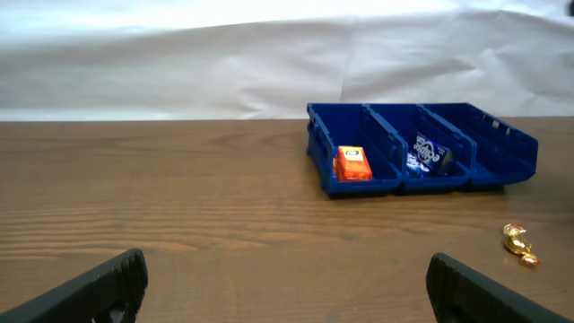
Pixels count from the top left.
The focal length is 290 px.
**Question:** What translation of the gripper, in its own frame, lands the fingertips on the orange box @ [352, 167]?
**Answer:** Right by 3.0 in, down by 4.2 in, forward by 11.0 in

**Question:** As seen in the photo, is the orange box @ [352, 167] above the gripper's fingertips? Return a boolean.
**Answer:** True

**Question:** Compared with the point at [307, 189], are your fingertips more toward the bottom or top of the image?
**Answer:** Bottom

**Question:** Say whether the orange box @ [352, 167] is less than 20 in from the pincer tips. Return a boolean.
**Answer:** True

